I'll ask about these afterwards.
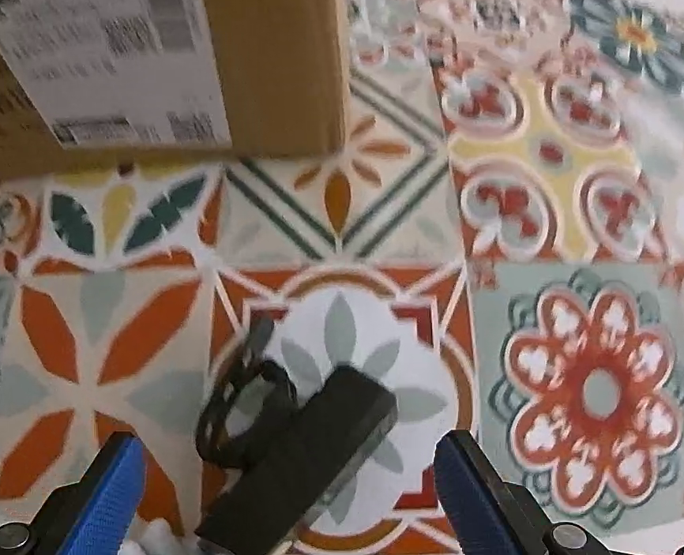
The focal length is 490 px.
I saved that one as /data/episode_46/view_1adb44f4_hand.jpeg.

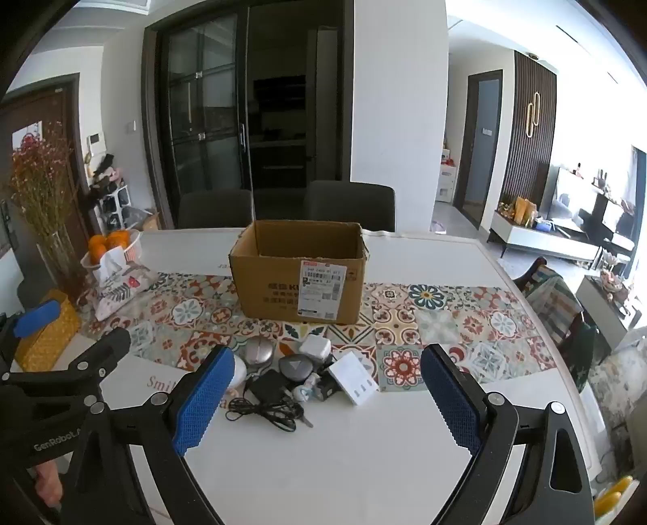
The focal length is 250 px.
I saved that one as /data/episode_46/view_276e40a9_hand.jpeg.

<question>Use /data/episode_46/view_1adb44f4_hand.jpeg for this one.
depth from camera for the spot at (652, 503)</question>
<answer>13.5 cm</answer>
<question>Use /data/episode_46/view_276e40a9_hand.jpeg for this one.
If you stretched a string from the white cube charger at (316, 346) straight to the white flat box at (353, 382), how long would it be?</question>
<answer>9.4 cm</answer>
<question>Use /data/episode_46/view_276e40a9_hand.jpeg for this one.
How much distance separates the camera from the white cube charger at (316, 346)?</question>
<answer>41.8 cm</answer>
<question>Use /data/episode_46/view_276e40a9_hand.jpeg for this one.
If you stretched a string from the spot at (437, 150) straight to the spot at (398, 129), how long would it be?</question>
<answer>30.3 cm</answer>
